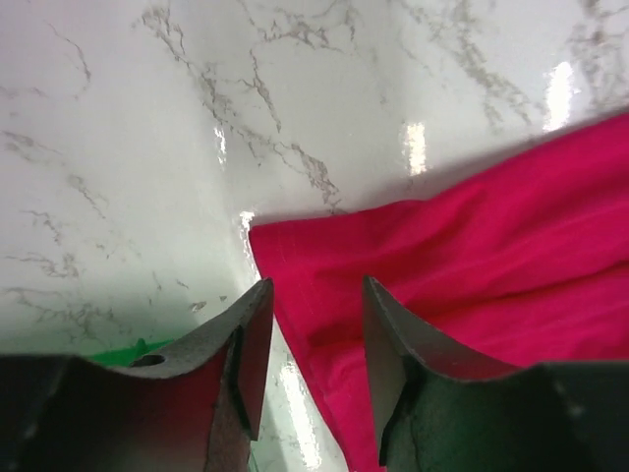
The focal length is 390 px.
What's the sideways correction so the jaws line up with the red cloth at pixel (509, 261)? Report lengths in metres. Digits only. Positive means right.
+0.116
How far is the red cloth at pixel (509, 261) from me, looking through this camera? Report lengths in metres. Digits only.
0.231
